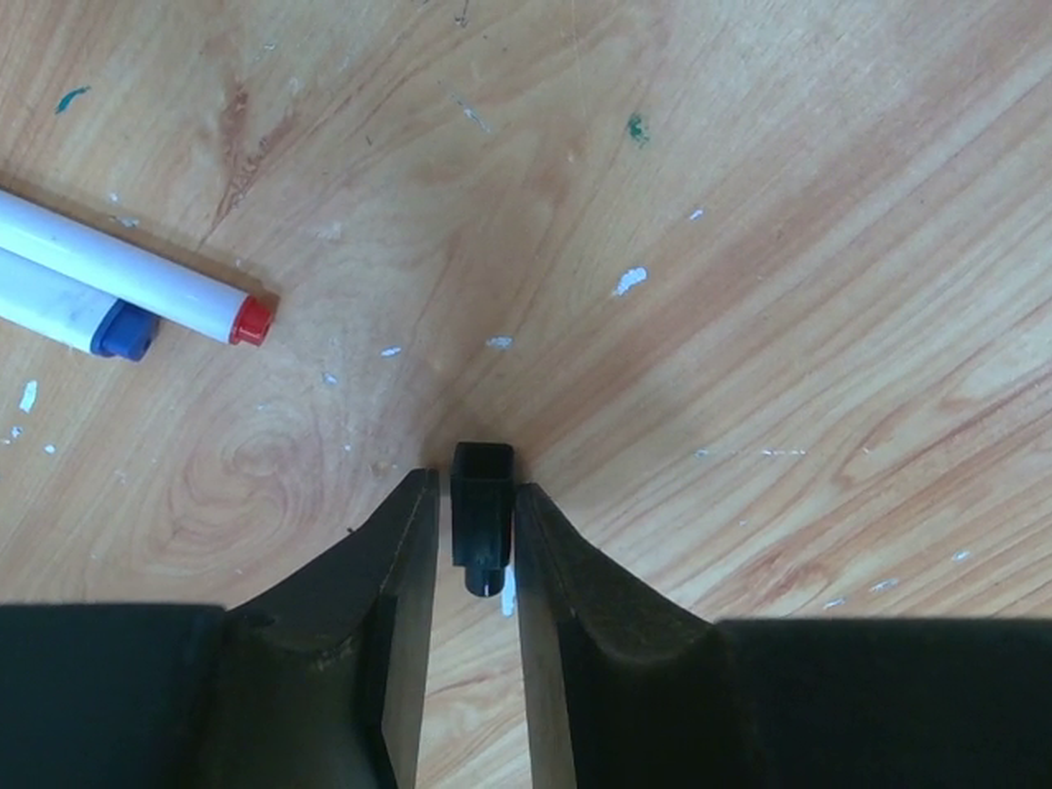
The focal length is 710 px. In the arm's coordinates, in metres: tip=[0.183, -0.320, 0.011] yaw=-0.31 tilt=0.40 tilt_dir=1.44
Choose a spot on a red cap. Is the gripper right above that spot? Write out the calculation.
Red cap: at (252, 319)
Going straight down, the gripper lands at: (472, 489)
Offset right in the picture ≈ -0.041 m
Offset up in the picture ≈ 0.038 m
Picture right, in the arm's axes = (cos(yaw), sin(yaw)) = (cos(-0.31), sin(-0.31)) = (0.952, -0.305)
Picture up, in the arm's axes = (-sin(yaw), cos(yaw)) = (0.305, 0.952)
Move = offset right * picture right + offset up * picture up = -0.041 * (0.952, -0.305) + 0.038 * (0.305, 0.952) = (-0.027, 0.049) m
Target = tip + move = (0.183, -0.320) + (-0.027, 0.049) = (0.156, -0.271) m
Length of the move = sqrt((-0.027)^2 + 0.049^2) = 0.056 m
Lined up (within 0.02 m)? 0.056 >= 0.02, so no
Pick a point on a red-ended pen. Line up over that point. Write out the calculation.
Red-ended pen: at (199, 303)
Going straight down, the gripper lands at: (472, 489)
Offset right in the picture ≈ -0.049 m
Offset up in the picture ≈ 0.042 m
Picture right, in the arm's axes = (cos(yaw), sin(yaw)) = (cos(-0.31), sin(-0.31)) = (0.952, -0.305)
Picture up, in the arm's axes = (-sin(yaw), cos(yaw)) = (0.305, 0.952)
Move = offset right * picture right + offset up * picture up = -0.049 * (0.952, -0.305) + 0.042 * (0.305, 0.952) = (-0.034, 0.055) m
Target = tip + move = (0.183, -0.320) + (-0.034, 0.055) = (0.149, -0.265) m
Length of the move = sqrt((-0.034)^2 + 0.055^2) = 0.065 m
Already lined up (within 0.02 m)? 0.065 >= 0.02, so no
